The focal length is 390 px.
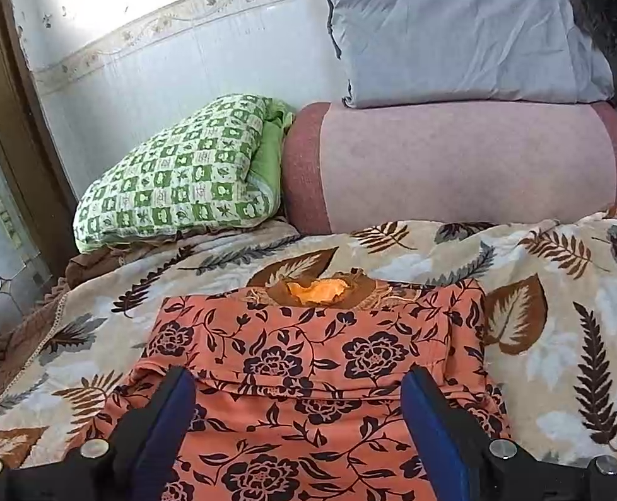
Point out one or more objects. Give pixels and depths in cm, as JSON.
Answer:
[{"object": "garment", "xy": [287, 453], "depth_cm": 34.9}]

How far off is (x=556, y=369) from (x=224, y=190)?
63.2 centimetres

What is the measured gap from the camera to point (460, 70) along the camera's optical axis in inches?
28.46

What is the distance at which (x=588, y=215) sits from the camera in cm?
65.2

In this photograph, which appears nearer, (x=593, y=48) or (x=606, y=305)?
(x=606, y=305)

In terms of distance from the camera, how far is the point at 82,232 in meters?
0.822

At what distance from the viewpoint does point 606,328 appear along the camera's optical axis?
39.7 centimetres

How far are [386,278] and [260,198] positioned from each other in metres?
0.299

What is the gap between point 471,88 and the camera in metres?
0.729

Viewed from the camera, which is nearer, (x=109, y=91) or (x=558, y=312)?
(x=558, y=312)

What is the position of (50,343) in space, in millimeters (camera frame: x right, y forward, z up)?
(-485, 598, -172)

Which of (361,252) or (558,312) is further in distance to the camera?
(361,252)

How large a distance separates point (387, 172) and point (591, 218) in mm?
444

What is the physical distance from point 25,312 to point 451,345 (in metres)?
1.223

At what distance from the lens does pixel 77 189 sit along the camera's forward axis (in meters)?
1.226

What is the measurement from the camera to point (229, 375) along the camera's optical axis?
44.6 centimetres

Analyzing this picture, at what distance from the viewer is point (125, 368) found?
0.511 meters

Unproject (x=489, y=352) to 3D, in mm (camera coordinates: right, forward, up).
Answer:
(228, 436, -125)
